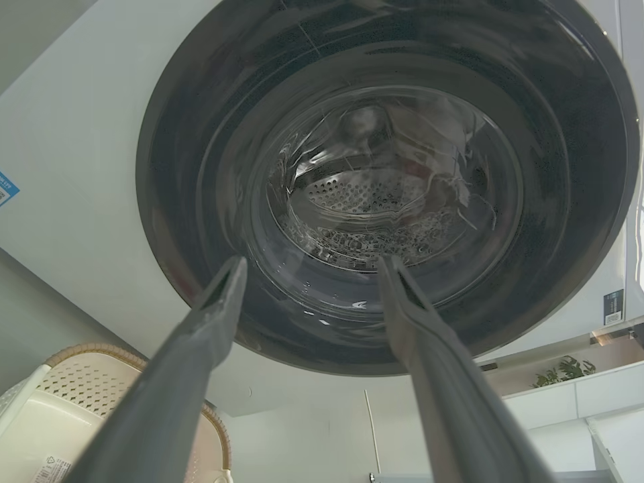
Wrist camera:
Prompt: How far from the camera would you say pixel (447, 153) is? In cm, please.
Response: 36.7 cm.

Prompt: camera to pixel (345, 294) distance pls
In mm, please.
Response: 476 mm.

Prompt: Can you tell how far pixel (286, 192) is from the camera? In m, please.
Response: 0.399 m.

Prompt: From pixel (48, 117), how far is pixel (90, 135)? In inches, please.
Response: 1.8 in.

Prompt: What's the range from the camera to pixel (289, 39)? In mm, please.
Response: 265 mm.

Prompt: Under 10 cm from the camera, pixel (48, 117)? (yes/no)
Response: No.

